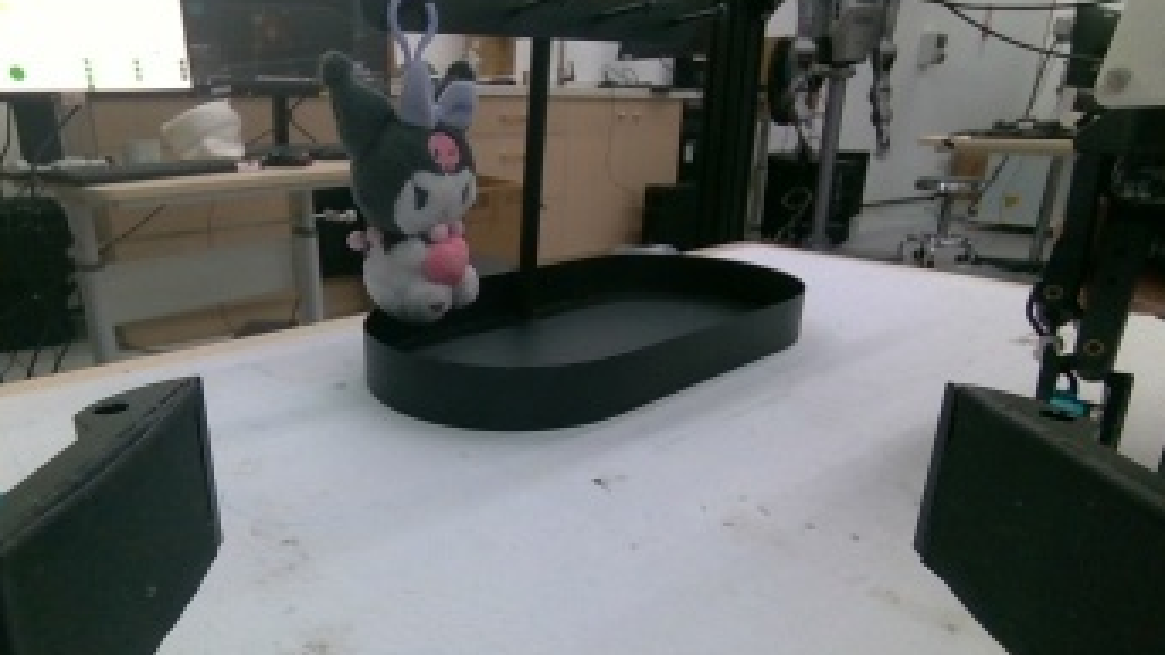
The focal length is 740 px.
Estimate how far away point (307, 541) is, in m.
0.245
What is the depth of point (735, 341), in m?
0.393
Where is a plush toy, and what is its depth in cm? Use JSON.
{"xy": [416, 178], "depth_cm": 35.4}
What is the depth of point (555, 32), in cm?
41.3
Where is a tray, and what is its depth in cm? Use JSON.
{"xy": [585, 337], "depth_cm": 45.6}
